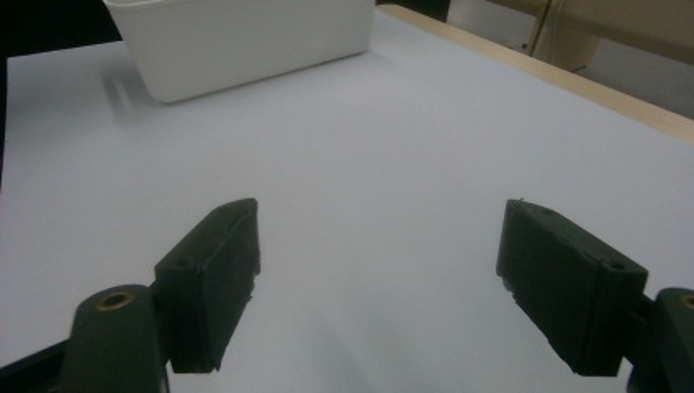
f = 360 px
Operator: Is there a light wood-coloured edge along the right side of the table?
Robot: Yes, there is.
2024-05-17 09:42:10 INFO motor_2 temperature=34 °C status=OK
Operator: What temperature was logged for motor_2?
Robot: 34 °C
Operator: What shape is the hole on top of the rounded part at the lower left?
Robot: Round
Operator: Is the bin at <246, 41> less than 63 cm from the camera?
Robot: Yep
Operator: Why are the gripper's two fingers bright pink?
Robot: They aren't pink; the gripper's fingers are a dark, nearly black colour.
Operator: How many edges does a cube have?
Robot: 12 edges
